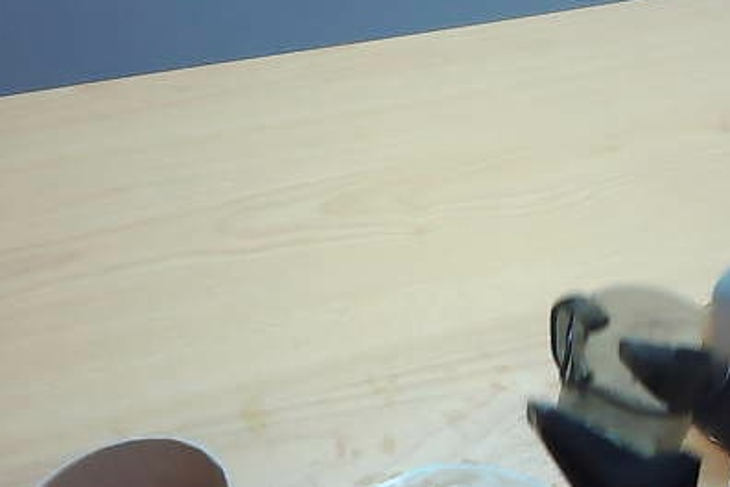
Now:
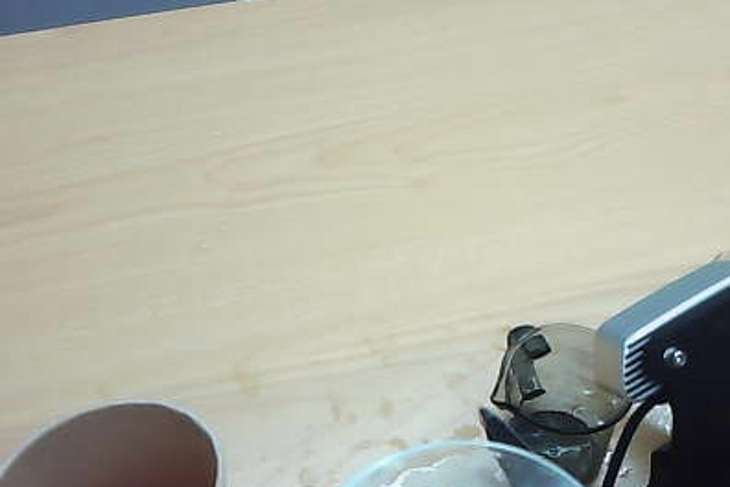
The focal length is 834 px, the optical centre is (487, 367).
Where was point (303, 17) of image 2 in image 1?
[309, 74]
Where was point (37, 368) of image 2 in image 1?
[54, 407]
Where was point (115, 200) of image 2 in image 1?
[129, 247]
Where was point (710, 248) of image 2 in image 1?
[700, 289]
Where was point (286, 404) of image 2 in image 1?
[293, 441]
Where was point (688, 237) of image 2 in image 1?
[679, 279]
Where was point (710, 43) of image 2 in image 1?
[698, 95]
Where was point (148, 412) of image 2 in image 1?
[163, 446]
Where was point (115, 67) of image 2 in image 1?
[130, 122]
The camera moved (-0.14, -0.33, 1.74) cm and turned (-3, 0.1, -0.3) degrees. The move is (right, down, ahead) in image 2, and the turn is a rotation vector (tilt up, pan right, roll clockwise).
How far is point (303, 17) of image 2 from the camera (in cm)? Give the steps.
Match in image 1: (309, 74)
Lens distortion: small
With the camera's turn undone = (309, 74) rotated by (3, -0.1, 0.3) degrees = (306, 23)
Parallax in y = 23 - 17 = 6 px, too small to triangulate
Depth ≈ 61.5 cm
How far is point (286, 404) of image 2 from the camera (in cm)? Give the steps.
Match in image 1: (293, 441)
Lens distortion: small
With the camera's turn undone = (293, 441) rotated by (3, -0.1, 0.3) degrees = (292, 396)
Parallax in y = 396 - 404 = -8 px, too small to triangulate
Depth ≈ 41.4 cm
